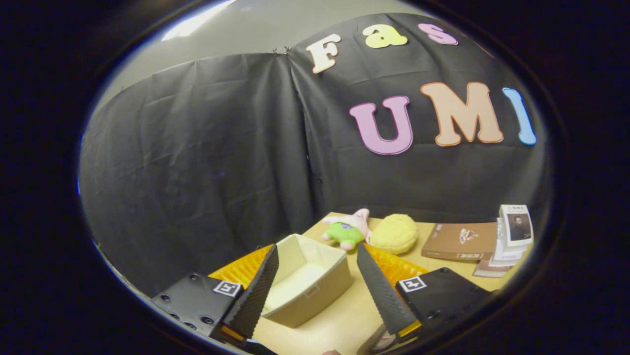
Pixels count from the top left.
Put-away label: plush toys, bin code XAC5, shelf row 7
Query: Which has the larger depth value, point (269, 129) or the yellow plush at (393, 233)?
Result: Point (269, 129), it's more distant.
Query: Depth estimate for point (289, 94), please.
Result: Close to 85.8 cm.
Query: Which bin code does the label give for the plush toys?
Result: XAC5
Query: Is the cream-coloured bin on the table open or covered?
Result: Open at the top
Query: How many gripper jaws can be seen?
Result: There are two gripper jaws in view.
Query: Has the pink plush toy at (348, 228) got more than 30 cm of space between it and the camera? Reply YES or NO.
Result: YES.
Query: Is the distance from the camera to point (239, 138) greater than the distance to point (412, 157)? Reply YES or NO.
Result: YES.
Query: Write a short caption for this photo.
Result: Gripper reaching over a table with toys and a bin
